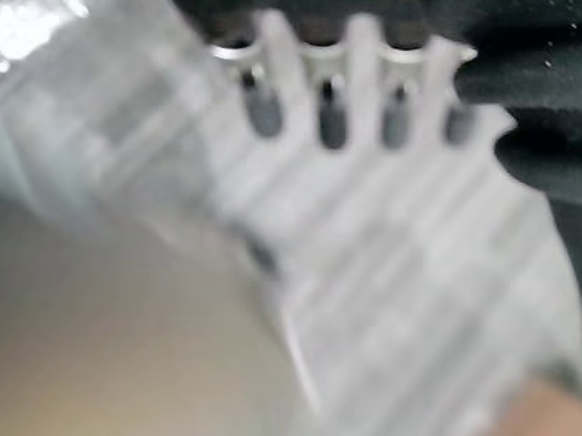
<question>Looking at this photo, would you say the spot at pixel (101, 184) is nearer to the camera than the spot at pixel (524, 344)?</question>
<answer>Yes.</answer>
<question>From this vantage point, how far off is the spot at pixel (537, 319) in centimeters? Just the number.</question>
<answer>79.8</answer>
<question>Quick check: how far is the spot at pixel (537, 319) from the spot at pixel (555, 197) in centimeters? Just the number.</question>
<answer>89.6</answer>
<question>More than 7 centimeters between the camera and the spot at pixel (213, 40)?</question>
<answer>Yes.</answer>
